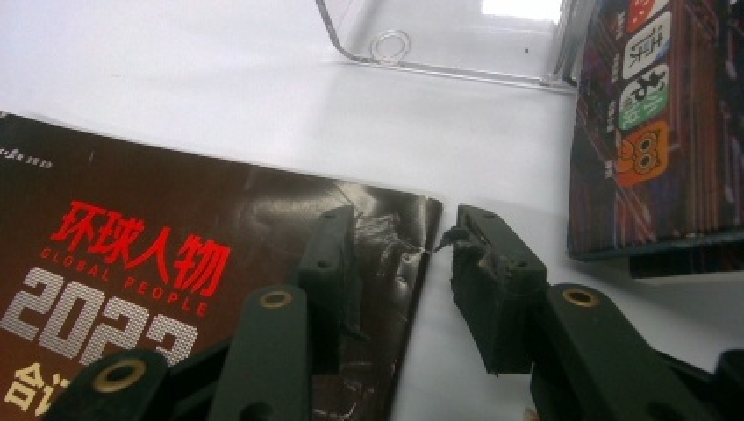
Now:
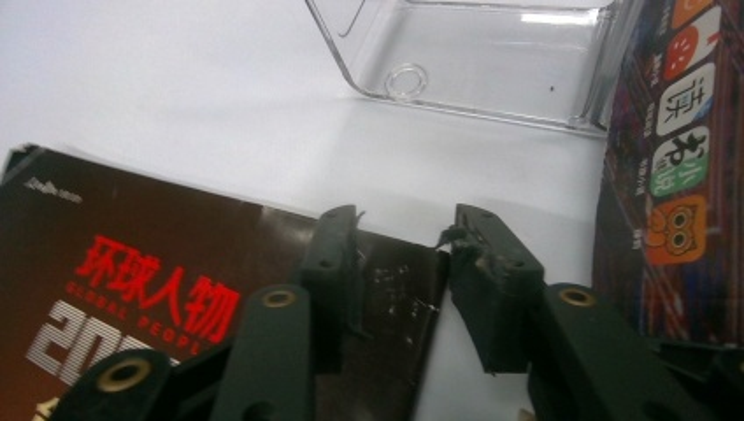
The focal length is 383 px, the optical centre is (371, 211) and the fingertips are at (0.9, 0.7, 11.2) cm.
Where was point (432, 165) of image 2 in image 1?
[419, 123]
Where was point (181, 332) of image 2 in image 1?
[171, 289]
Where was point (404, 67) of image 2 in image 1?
[388, 32]
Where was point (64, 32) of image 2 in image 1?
out of view
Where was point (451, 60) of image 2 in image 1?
[433, 25]
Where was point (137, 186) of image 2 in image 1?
[115, 151]
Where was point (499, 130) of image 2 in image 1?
[479, 89]
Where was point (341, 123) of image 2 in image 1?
[328, 87]
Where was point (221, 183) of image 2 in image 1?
[206, 144]
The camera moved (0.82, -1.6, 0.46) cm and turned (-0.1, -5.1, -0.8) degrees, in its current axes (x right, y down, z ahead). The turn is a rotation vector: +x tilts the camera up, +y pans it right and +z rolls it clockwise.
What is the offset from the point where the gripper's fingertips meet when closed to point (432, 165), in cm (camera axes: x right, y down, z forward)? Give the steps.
Match in image 1: (419, 123)
Lens distortion: small
With the camera's turn undone = (419, 123) rotated by (0.1, 5.1, 0.8) degrees = (455, 122)
Disparity in y = 122 − 165 = -43 px
Pixels from centre = 122 − 211 = -89 px
Depth = (focal length × move down − pixels from centre × move ahead) ÷ disparity = (383 × (-1.6) − (-89) × 0.46) ÷ (-43) = (-612.8 − (-40.94)) ÷ (-43) = -571.86 ÷ (-43) = 13.3 cm
Right of the camera = (x − centre x) × depth ÷ focal length = (432 − 371) × 13.3 ÷ 383 = 2.1 cm
Down from the camera = (y − centre y) × depth ÷ focal length = (165 − 211) × 13.3 ÷ 383 = -1.6 cm
Offset = (right, down, depth) − fingertips = (2.1, -1.6, 13.3) − (0.9, 0.7, 11.2) = (1.2, -2.3, 2.1) cm
Would closing now pinch that exact spot? no
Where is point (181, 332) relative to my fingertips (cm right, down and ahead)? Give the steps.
Match in image 1: (171, 289)
Lens distortion: small
With the camera's turn undone = (171, 289) rotated by (0.1, 5.1, 0.8) degrees = (212, 283)
Disparity in y = 283 − 332 = -49 px
Pixels from centre = 283 − 211 = 72 px
Depth = (focal length × move down − pixels from centre × move ahead) ÷ disparity = (383 × (-1.6) − 72 × 0.46) ÷ (-49) = (-612.8 − 33.12) ÷ (-49) = -645.92 ÷ (-49) = 13.2 cm
Right of the camera = (x − centre x) × depth ÷ focal length = (181 − 371) × 13.2 ÷ 383 = -6.5 cm
Down from the camera = (y − centre y) × depth ÷ focal length = (332 − 211) × 13.2 ÷ 383 = 4.2 cm
Offset = (right, down, depth) − fingertips = (-6.5, 4.2, 13.2) − (0.9, 0.7, 11.2) = (-7.4, 3.5, 2.0) cm
Would closing now pinch that exact spot? no
